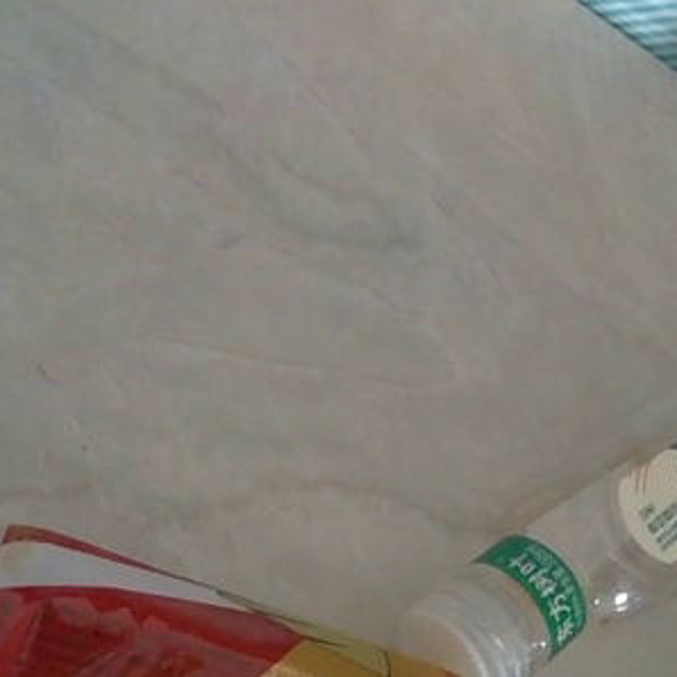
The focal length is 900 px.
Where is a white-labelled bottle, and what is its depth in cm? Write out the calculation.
Position in the image: (616, 548)
Opposite edges: (554, 506), (637, 612)
Span in pixels = sqrt((637 - 554)^2 + (612 - 506)^2) = 135 px
True span: about 4.4 cm
Depth = focal length * true span / span in pixels = 900 * 4.4 / 135 = 29.3 cm
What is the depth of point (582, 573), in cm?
28.7
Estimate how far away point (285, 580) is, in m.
0.290
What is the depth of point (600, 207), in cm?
45.5
